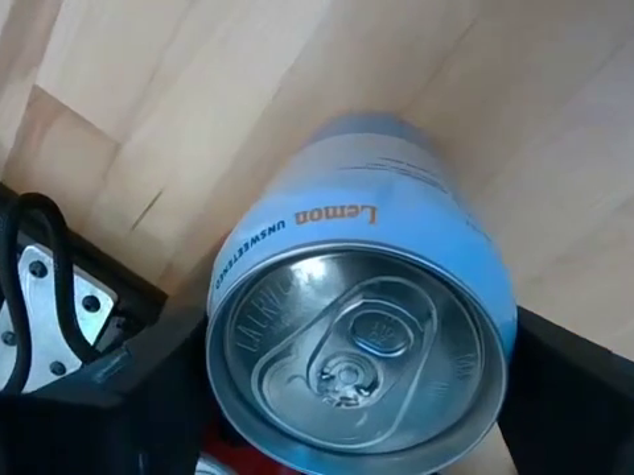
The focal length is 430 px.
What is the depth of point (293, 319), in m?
0.08
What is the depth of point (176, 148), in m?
0.20
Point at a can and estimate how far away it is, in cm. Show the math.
Location: (359, 341)
Edges: (209, 294), (513, 294)
Size in pixels = 513 − 209 = 304 px
Real size ≈ 5.8 cm
Distance = focal length × real size ÷ size in pixels = 430 × 5.8 ÷ 304 = 8.2 cm
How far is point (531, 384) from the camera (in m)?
0.08
